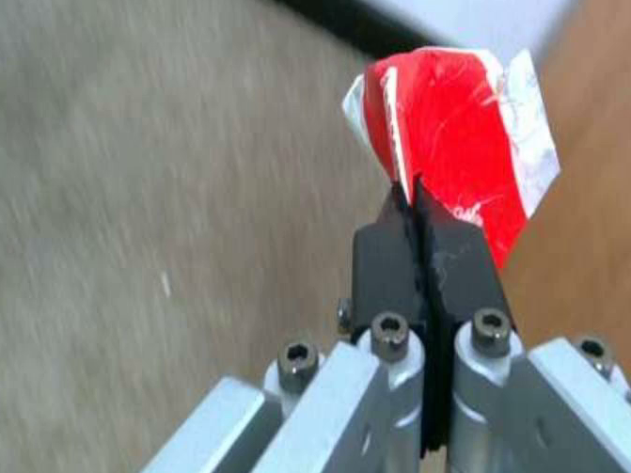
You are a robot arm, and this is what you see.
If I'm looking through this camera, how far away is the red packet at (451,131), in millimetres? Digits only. 146
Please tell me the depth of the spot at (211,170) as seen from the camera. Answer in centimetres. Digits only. 41.5
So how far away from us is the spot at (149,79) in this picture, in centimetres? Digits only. 43.7
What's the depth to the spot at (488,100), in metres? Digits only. 0.147
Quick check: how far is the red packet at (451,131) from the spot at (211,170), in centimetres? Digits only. 30.2
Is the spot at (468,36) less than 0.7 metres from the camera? Yes
